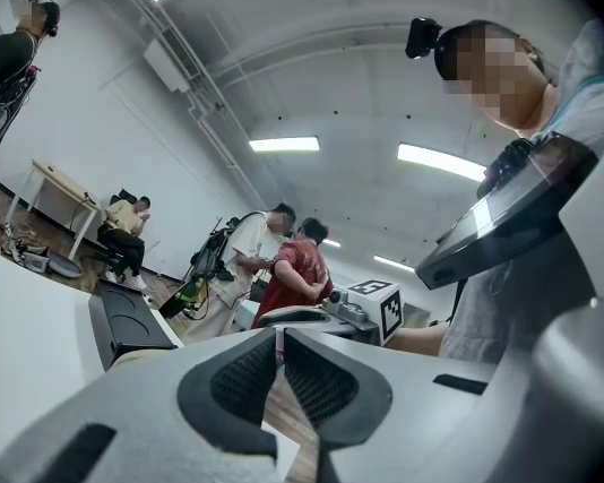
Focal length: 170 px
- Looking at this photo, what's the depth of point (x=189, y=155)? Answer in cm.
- approx. 265.3 cm
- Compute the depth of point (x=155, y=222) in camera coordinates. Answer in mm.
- approx. 2443 mm
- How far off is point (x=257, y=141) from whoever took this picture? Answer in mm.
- approx. 2335 mm
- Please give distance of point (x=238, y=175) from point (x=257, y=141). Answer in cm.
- approx. 128.7 cm
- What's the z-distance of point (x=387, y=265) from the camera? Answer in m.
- approx. 5.482 m
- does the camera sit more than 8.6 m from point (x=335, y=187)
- no
